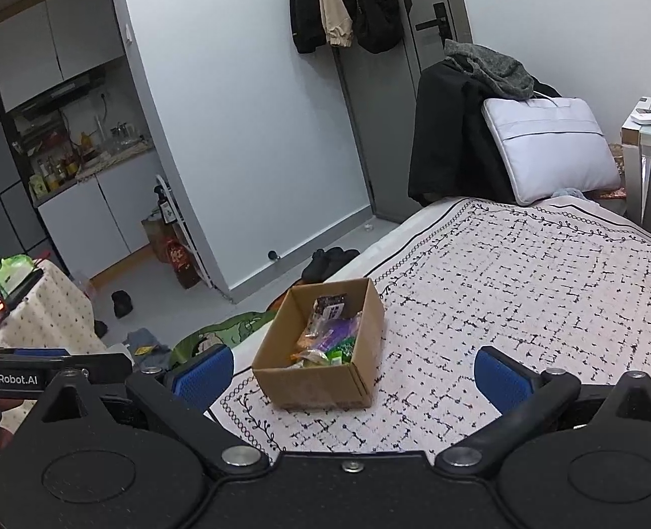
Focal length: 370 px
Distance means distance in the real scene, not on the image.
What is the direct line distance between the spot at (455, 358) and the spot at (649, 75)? 38.1 in
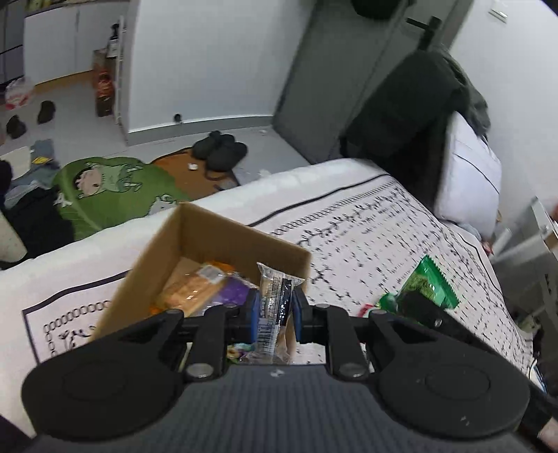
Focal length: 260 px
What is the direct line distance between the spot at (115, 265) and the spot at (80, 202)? 29.9 in
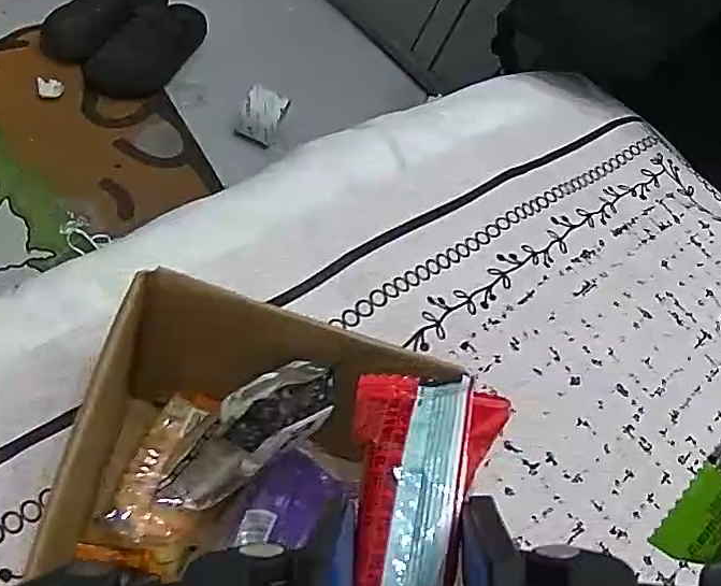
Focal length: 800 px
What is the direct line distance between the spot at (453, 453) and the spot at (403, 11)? 54.8 in
